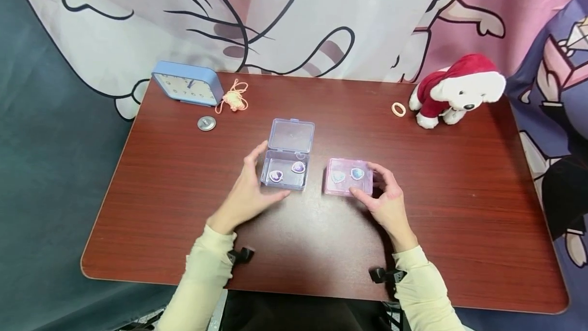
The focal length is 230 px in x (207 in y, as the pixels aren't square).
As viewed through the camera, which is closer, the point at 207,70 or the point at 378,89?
the point at 207,70

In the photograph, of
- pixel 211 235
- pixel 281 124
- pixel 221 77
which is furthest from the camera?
pixel 221 77

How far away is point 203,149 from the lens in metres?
0.571

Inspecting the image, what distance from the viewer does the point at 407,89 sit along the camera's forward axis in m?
0.638

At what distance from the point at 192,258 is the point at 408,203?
470 mm

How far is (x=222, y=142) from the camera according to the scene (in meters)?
0.576

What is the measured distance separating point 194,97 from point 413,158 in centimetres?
58.8

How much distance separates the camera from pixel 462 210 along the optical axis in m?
0.514

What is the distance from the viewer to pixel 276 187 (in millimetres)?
530

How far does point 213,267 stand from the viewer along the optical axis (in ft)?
1.252

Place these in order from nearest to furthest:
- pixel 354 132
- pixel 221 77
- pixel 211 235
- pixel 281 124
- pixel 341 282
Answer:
pixel 211 235 < pixel 341 282 < pixel 281 124 < pixel 354 132 < pixel 221 77

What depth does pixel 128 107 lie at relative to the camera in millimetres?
595

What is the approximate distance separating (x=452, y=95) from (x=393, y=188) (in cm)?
24.9

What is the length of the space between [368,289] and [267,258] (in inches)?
8.52

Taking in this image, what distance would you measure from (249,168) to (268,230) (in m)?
0.175

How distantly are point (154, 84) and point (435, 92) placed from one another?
0.722m

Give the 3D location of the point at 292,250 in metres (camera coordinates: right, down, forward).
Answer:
(-0.004, 0.200, 0.477)

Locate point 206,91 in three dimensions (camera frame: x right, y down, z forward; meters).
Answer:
(-0.228, -0.211, 0.589)

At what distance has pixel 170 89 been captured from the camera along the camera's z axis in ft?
1.936

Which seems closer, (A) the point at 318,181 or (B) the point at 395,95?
(A) the point at 318,181

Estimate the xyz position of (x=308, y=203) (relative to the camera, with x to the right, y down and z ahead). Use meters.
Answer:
(0.033, 0.098, 0.518)

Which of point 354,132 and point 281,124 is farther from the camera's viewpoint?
point 354,132

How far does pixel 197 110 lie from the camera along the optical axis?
610 millimetres
